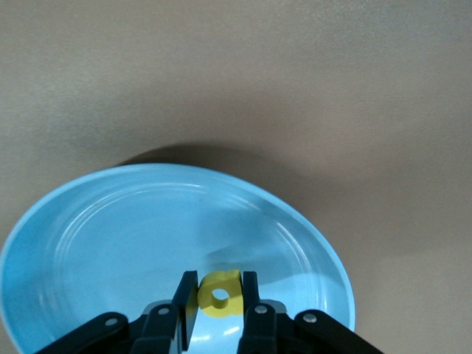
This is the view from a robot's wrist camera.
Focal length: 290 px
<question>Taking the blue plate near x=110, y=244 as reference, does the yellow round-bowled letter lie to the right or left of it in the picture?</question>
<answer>Right.</answer>
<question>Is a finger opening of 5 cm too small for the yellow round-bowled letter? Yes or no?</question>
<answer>No.</answer>
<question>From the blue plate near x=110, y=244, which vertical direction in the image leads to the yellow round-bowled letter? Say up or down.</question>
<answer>Down.</answer>
